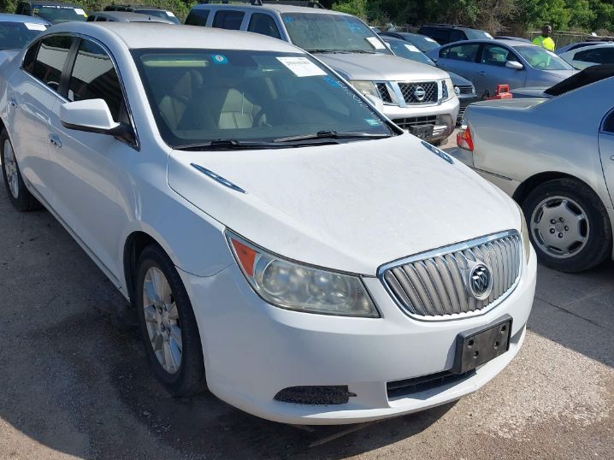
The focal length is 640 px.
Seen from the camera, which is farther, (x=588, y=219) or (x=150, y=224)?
(x=588, y=219)

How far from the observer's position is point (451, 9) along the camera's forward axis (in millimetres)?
33095

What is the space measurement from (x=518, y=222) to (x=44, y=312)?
9.51 ft

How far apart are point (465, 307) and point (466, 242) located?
294mm

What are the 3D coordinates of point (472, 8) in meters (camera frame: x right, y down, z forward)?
(8.49, -11.39, 33.00)

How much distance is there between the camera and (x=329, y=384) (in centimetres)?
258

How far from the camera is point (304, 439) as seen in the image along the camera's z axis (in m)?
3.01

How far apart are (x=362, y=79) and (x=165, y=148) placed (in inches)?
205

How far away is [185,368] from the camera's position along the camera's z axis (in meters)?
2.97

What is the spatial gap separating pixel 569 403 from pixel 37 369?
9.28 feet

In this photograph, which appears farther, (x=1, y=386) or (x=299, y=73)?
(x=299, y=73)

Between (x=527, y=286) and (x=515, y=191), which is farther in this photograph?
(x=515, y=191)

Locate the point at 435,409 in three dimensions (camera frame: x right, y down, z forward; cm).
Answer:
(65, 91, 328)

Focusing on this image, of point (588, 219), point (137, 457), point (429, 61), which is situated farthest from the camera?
point (429, 61)

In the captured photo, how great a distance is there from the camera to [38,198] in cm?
503

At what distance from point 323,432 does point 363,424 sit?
0.21m

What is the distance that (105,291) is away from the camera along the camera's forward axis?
438 centimetres

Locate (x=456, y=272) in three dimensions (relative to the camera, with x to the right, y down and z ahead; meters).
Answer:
(0.63, 0.18, 2.74)

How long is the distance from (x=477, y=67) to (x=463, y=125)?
7.33m

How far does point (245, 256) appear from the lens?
2626 mm

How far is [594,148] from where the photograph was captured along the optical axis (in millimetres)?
4641

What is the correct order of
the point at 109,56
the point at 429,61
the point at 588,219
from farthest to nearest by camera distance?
the point at 429,61, the point at 588,219, the point at 109,56

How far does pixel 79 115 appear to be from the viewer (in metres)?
3.45
